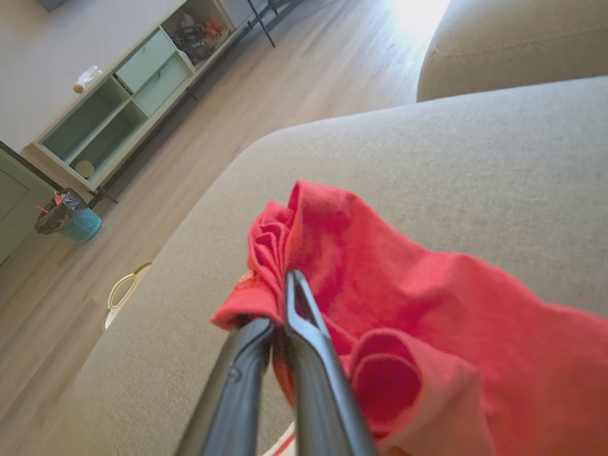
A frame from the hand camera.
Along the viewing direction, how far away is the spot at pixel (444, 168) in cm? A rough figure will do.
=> about 27 cm
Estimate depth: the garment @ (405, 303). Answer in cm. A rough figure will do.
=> about 15 cm
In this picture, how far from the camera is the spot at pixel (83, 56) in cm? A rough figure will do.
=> about 199 cm
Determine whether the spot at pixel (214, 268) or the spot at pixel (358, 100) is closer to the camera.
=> the spot at pixel (214, 268)
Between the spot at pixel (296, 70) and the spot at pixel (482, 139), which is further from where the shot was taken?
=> the spot at pixel (296, 70)
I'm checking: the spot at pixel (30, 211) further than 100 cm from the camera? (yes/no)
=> yes
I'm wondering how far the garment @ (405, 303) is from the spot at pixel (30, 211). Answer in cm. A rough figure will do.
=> about 289 cm
